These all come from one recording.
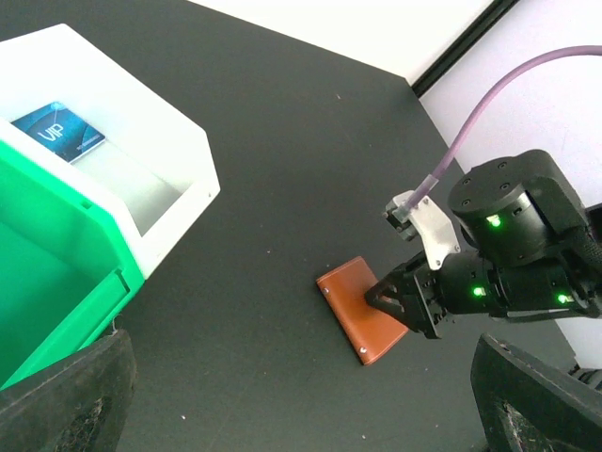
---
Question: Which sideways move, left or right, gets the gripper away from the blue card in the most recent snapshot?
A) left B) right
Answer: B) right

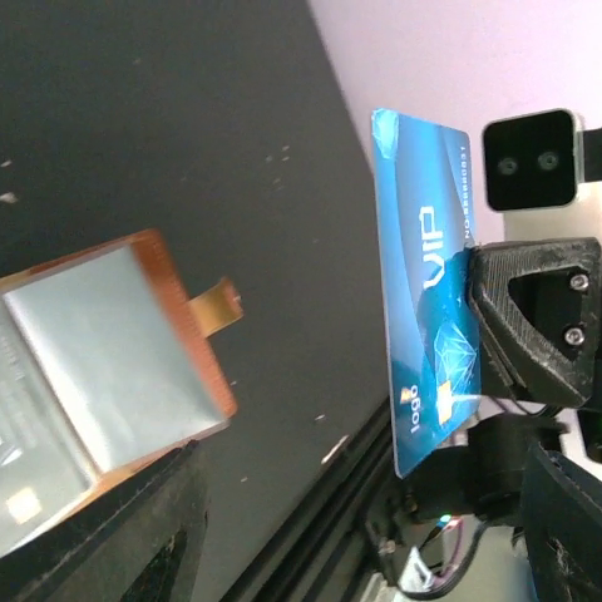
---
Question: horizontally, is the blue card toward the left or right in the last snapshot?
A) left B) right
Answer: B) right

